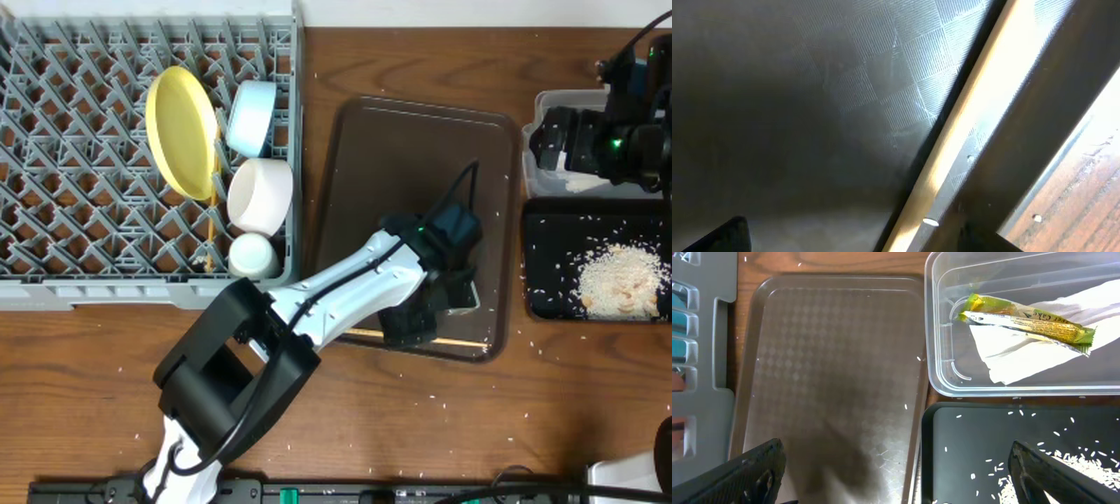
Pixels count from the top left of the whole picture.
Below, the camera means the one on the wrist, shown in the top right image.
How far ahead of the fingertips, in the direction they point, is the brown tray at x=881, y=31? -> around 19 millimeters
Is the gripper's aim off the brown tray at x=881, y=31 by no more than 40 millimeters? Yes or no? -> no
